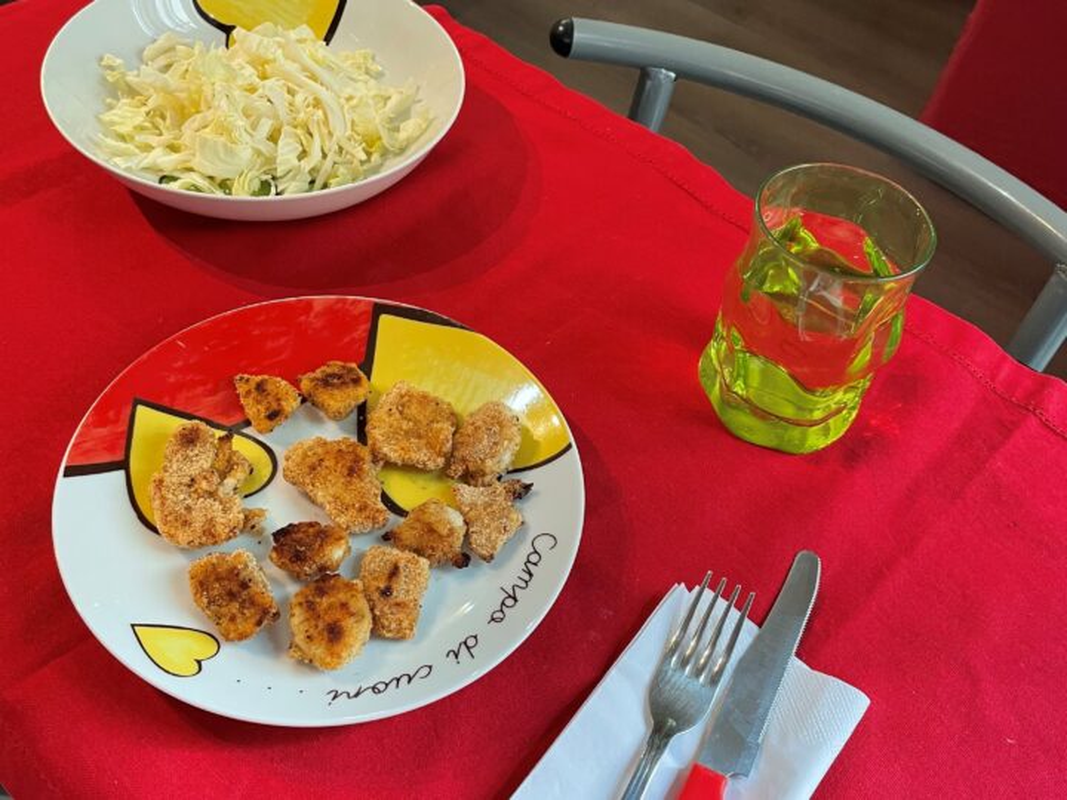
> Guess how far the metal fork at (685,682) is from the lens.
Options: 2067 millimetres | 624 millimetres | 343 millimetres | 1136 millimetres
624 millimetres
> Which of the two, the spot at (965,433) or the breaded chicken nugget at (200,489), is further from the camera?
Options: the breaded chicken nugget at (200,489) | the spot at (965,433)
the spot at (965,433)
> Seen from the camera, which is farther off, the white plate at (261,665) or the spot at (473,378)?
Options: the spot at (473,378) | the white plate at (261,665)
the spot at (473,378)
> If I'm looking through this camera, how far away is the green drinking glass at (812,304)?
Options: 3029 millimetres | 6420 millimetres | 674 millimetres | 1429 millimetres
674 millimetres
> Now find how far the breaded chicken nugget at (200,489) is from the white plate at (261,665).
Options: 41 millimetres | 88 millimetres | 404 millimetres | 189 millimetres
88 millimetres
